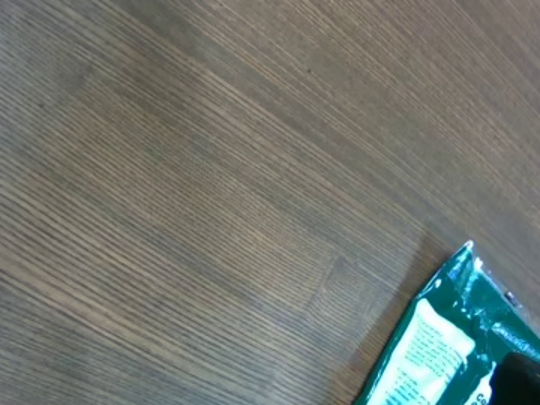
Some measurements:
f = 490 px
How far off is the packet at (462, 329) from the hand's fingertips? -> 26.3 centimetres, roughly.
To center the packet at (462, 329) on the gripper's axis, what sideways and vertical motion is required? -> Move the gripper 14.5 centimetres to the right and 13.2 centimetres down.
